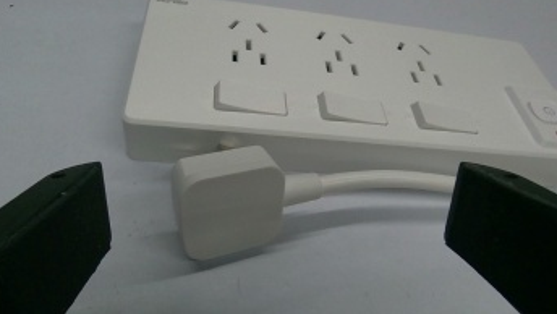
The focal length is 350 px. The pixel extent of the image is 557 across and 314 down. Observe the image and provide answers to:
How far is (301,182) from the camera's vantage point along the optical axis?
0.128 metres

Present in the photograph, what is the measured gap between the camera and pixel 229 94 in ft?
0.467

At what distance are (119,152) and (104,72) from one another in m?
0.051

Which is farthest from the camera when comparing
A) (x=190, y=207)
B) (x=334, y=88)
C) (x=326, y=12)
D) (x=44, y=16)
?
(x=326, y=12)

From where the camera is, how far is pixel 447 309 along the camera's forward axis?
138mm

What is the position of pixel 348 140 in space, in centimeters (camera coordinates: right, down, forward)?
(2.8, -0.7, 14.6)

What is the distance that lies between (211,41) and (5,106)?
0.095m

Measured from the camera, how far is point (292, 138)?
0.463 ft

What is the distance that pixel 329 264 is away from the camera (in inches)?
5.44

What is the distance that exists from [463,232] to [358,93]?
3.51 inches

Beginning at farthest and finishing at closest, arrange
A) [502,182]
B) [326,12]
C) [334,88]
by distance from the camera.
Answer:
[326,12] → [334,88] → [502,182]

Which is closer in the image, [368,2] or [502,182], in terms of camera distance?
[502,182]

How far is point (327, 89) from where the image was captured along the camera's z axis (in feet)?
0.523

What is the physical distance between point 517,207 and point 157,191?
117 mm

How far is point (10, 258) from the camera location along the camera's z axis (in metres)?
0.055

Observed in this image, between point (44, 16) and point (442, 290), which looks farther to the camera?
point (44, 16)

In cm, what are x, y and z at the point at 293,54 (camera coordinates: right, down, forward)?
(0.7, -4.9, 16.9)

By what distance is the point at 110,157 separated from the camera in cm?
14.3

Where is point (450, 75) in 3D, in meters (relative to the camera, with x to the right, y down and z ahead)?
(0.087, -0.041, 0.187)

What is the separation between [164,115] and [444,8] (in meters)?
0.246

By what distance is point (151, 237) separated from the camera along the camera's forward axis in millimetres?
128

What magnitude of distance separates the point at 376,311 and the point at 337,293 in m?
0.016

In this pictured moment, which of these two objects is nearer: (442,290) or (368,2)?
(442,290)
